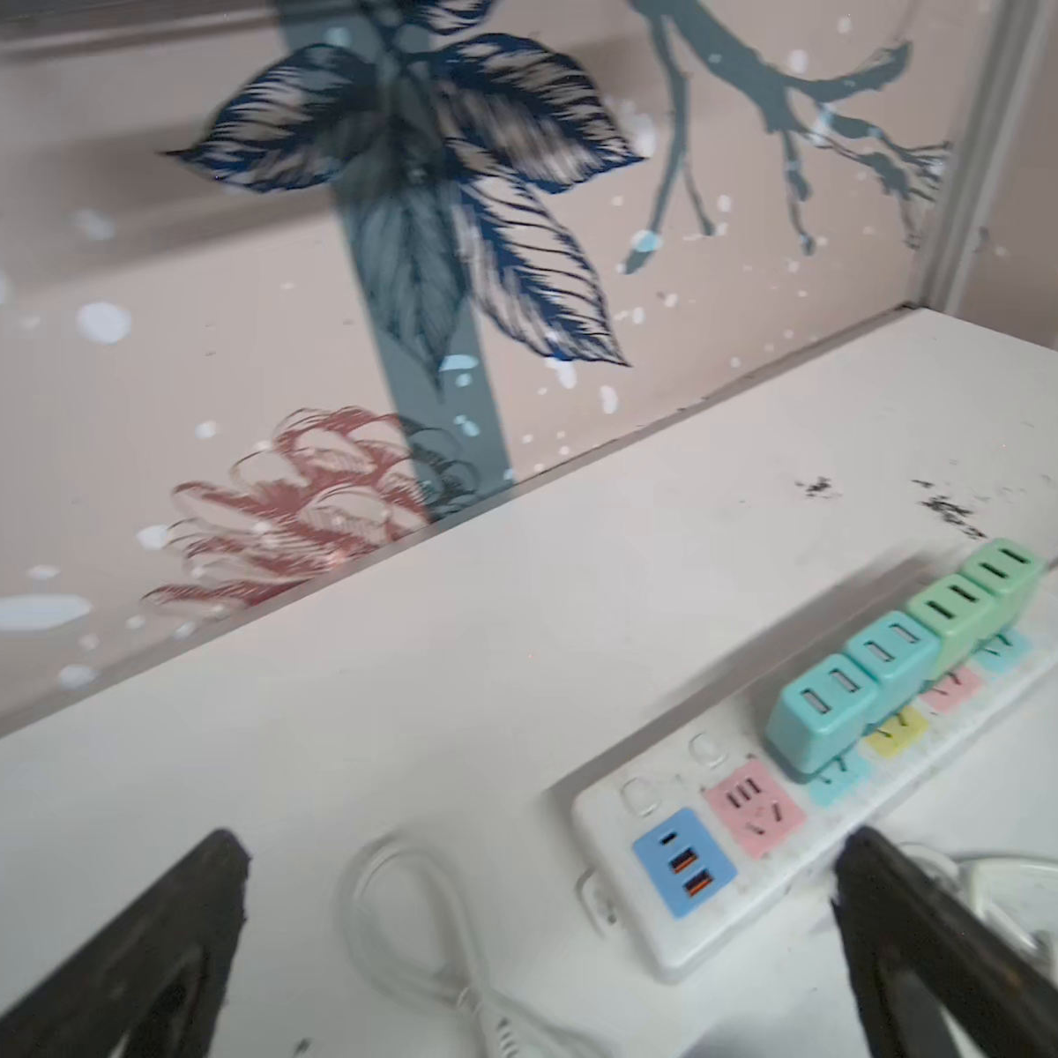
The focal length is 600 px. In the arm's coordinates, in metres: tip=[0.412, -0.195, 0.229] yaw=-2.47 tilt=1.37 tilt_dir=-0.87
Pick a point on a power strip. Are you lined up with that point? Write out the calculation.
Power strip: pixel (772, 824)
Spot straight below the gripper: below the image
Offset right in the image ~ 0.088 m
Offset up in the image ~ 0.088 m
Image right, in the arm's axes = (cos(yaw), sin(yaw)) = (cos(-2.47), sin(-2.47)) = (-0.783, -0.622)
Image up, in the arm's axes = (-sin(yaw), cos(yaw)) = (0.622, -0.783)
Move = offset right * image right + offset up * image up = 0.088 * (-0.783, -0.622) + 0.088 * (0.622, -0.783) = (-0.014, -0.124) m
New position = tip + move = (0.412, -0.195) + (-0.014, -0.124) = (0.398, -0.319) m
Length of the move = sqrt((-0.014)**2 + (-0.124)**2) = 0.125 m
Lined up (within 0.02 m)? 0.125 >= 0.02, so no
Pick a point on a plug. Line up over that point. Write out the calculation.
Plug: pixel (819, 714)
Spot straight below the gripper: below the image
Offset right in the image ~ 0.110 m
Offset up in the image ~ 0.111 m
Image right, in the arm's axes = (cos(yaw), sin(yaw)) = (cos(-2.47), sin(-2.47)) = (-0.783, -0.622)
Image up, in the arm's axes = (-sin(yaw), cos(yaw)) = (0.622, -0.783)
Move = offset right * image right + offset up * image up = 0.110 * (-0.783, -0.622) + 0.111 * (0.622, -0.783) = (-0.017, -0.155) m
New position = tip + move = (0.412, -0.195) + (-0.017, -0.155) = (0.395, -0.350) m
Length of the move = sqrt((-0.017)**2 + (-0.155)**2) = 0.156 m
Lined up to begin with (within 0.02 m)? 0.156 >= 0.02, so no
